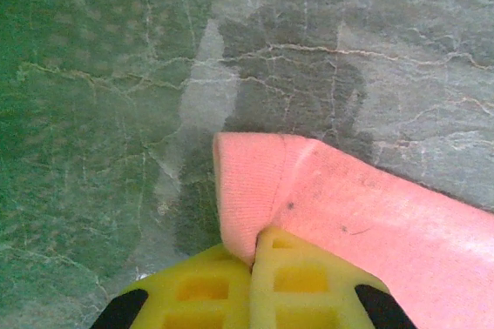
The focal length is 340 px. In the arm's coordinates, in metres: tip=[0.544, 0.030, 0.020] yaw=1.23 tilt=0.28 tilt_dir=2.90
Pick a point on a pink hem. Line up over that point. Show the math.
Pink hem: pixel (247, 181)
Spot straight below the gripper: (252, 243)
Error right in the image ~ 0.000 m
Error up in the image ~ 0.022 m
Image right, in the arm's axes = (cos(yaw), sin(yaw)) = (cos(1.23), sin(1.23)) = (0.334, 0.942)
Image up, in the arm's axes = (-sin(yaw), cos(yaw)) = (-0.942, 0.334)
Move = error right * image right + error up * image up = 0.000 * (0.334, 0.942) + 0.022 * (-0.942, 0.334) = (-0.021, 0.007) m
New position = tip + move = (0.544, 0.030) + (-0.021, 0.007) = (0.523, 0.037) m
Distance to move = sqrt((-0.021)**2 + 0.007**2) = 0.022 m
Lined up already (within 0.02 m)? 0.022 >= 0.02, so no
